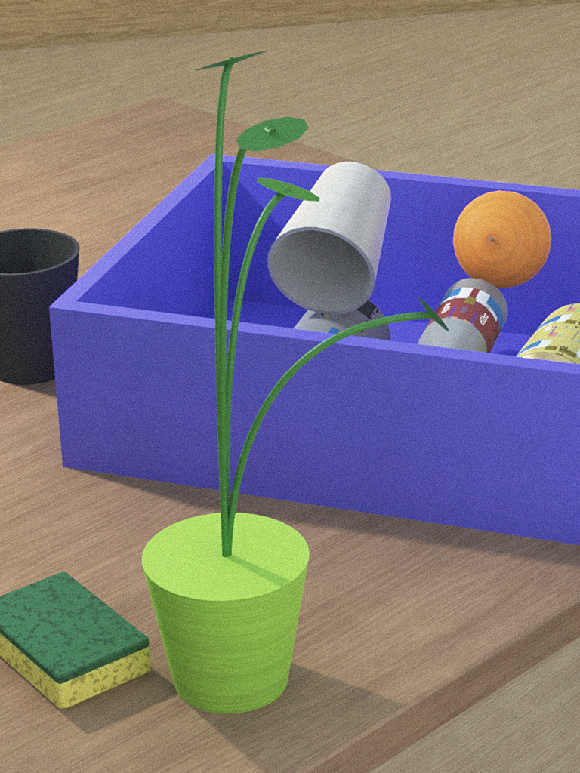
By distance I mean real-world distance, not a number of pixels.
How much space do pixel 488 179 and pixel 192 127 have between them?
1.848 metres

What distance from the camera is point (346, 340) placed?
127.8 centimetres

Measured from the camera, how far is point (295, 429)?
1313mm

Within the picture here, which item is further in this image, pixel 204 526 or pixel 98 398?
pixel 98 398

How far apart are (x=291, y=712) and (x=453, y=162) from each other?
111.08 inches

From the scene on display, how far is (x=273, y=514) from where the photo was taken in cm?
132.4

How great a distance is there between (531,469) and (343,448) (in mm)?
123

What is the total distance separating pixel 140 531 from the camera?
1309 millimetres

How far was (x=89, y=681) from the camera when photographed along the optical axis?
1138 millimetres

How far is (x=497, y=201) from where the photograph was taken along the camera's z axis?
1.408m

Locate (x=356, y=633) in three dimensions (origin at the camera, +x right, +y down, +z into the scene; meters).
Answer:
(0.039, 0.146, 1.197)

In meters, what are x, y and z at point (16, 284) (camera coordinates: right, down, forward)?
(-0.196, -0.073, 1.452)

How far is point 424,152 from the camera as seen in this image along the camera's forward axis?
392.2cm

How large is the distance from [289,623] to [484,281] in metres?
0.390

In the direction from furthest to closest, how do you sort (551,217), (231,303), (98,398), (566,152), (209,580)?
(566,152) → (231,303) → (551,217) → (98,398) → (209,580)

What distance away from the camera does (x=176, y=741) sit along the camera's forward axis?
1.108 metres

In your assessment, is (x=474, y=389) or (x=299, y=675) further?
(x=474, y=389)

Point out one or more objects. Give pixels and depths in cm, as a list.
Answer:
- sponge [69,641]: 115.4 cm
